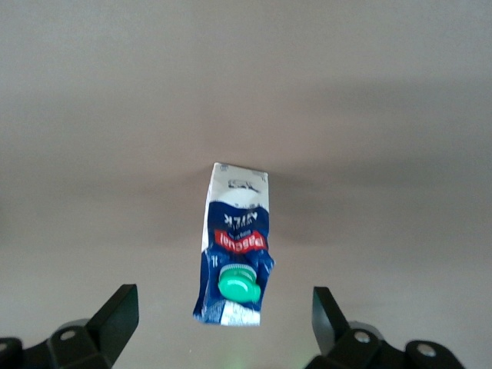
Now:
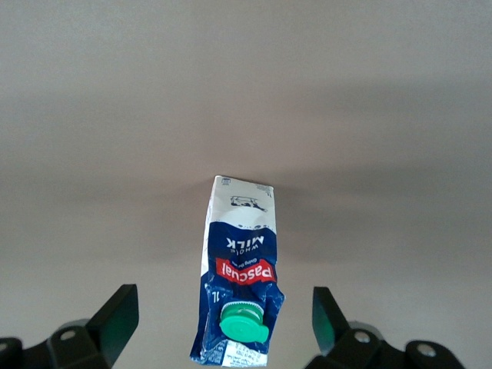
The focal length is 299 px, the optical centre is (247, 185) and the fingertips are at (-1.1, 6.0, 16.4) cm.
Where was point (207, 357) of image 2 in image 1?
[207, 315]
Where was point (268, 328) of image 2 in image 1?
[260, 288]
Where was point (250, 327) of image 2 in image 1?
[245, 287]
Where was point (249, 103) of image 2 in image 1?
[246, 97]
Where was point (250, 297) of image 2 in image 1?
[244, 262]
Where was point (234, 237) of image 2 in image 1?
[231, 214]
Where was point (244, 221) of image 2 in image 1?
[240, 201]
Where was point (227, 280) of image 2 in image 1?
[224, 249]
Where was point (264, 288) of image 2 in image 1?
[256, 255]
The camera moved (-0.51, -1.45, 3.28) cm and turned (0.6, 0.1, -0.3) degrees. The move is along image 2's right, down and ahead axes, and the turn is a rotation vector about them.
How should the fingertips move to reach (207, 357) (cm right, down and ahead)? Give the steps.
In image 1: (207, 315)
Lens distortion: small
Without the rotation = (207, 315) rotated by (-0.6, -0.1, 0.3) degrees = (206, 319)
Shift in y = 319 − 357 = -38 px
Pixels from centre = 319 − 185 = 134 px
Depth = (focal length × move down − pixels from centre × move ahead) / shift = (299 × (-1.45) − 134 × 3.28) / (-38) = (-433.55 − 439.52) / (-38) = -873.07 / (-38) = 23.0 cm
Right of the camera ≈ -3.2 cm
Down from the camera ≈ 13.4 cm
Offset = (right, down, depth) − fingertips = (-3.2, 13.4, 23.0) − (-1.1, 6.0, 16.4) = (-2.1, 7.4, 6.6) cm
Between the fingers? no
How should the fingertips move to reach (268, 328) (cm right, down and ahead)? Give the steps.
In image 1: (260, 288)
Lens distortion: small
Without the rotation = (260, 288) rotated by (-0.6, -0.1, 0.3) degrees = (259, 292)
Shift in y = 292 − 328 = -36 px
Pixels from centre = 292 − 185 = 107 px
Depth = (focal length × move down − pixels from centre × move ahead) / shift = (299 × (-1.45) − 107 × 3.28) / (-36) = (-433.55 − 350.96) / (-36) = -784.51 / (-36) = 21.8 cm
Right of the camera = (x − centre x) × depth / focal length = (268 − 247) × 21.8 / 299 = 1.5 cm
Down from the camera = (y − centre y) × depth / focal length = (328 − 185) × 21.8 / 299 = 10.4 cm
Offset = (right, down, depth) − fingertips = (1.5, 10.4, 21.8) − (-1.1, 6.0, 16.4) = (2.6, 4.4, 5.4) cm
Between the fingers? no
